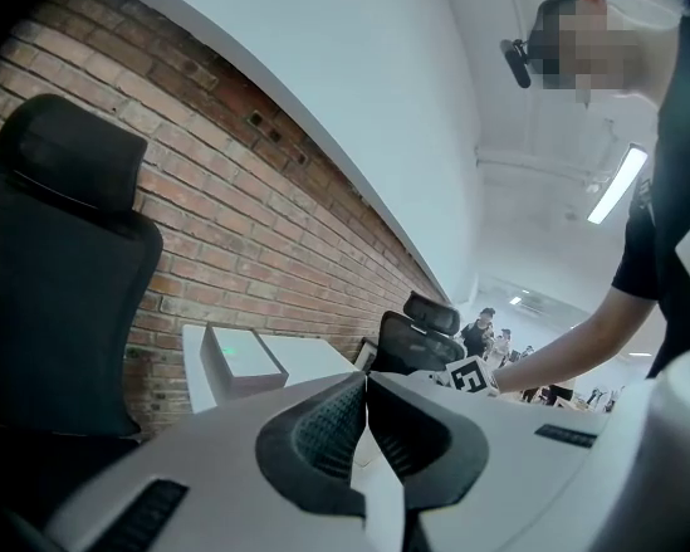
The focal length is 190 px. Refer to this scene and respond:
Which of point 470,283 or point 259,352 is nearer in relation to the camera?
point 259,352

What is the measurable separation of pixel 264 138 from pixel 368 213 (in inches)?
22.93

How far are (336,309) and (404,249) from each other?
67.8 centimetres

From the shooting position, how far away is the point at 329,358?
0.752m

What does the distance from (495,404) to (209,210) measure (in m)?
0.647

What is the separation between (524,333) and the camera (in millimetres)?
2960

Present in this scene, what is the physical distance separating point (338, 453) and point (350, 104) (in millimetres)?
755

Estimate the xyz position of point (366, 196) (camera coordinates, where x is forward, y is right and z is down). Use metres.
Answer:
(0.789, 0.089, -0.347)

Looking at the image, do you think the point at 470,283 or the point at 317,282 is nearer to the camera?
the point at 317,282

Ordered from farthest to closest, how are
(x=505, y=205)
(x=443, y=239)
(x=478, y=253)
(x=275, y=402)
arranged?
(x=478, y=253) → (x=505, y=205) → (x=443, y=239) → (x=275, y=402)

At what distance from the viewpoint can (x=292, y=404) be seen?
0.069 metres

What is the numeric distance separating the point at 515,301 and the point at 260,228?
4.740 meters

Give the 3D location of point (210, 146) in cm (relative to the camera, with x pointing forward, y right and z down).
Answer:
(40.2, -36.7, -34.4)

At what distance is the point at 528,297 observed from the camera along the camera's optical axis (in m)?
2.917

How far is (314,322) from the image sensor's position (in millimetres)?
910

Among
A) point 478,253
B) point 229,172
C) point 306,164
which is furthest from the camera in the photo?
point 478,253

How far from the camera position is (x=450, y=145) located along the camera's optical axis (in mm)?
1070

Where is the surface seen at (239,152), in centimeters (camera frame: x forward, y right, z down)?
(46.1, -30.9, -35.1)

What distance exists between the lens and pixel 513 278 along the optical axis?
2.434m

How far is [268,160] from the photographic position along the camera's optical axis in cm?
52.5

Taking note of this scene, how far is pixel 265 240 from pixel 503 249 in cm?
355.4

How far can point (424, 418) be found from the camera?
5.9 centimetres

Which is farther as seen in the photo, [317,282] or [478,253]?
[478,253]
